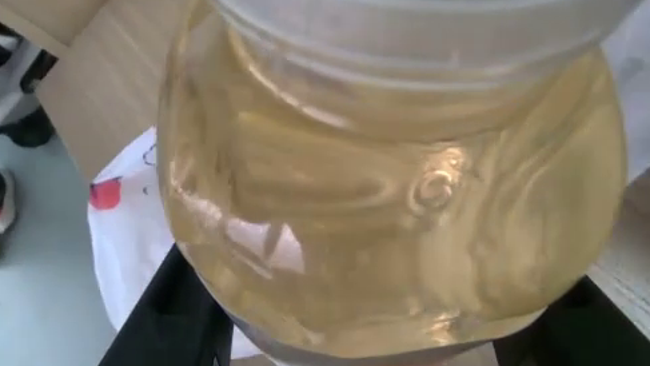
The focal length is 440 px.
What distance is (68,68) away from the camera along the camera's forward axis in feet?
1.604

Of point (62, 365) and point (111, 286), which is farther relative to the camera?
point (62, 365)

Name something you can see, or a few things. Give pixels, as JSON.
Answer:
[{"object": "bottle", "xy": [394, 205]}]

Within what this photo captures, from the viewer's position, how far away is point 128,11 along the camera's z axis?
482 millimetres

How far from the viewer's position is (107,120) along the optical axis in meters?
0.431

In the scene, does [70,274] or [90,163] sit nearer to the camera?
[90,163]

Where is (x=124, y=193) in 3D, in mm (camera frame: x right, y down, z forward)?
(-135, 7, 290)

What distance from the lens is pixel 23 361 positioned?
1.361m

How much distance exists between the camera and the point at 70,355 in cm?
130.3

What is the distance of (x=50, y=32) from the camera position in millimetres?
516

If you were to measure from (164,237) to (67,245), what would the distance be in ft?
4.624

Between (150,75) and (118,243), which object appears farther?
(150,75)

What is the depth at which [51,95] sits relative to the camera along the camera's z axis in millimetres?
487

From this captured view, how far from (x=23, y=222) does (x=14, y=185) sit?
0.635 ft

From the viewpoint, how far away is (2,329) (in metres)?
1.440

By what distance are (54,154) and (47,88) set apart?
1.356m

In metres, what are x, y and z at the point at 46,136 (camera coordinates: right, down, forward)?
(-1.048, -0.173, 1.606)

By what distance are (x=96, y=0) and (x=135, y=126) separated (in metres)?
0.214
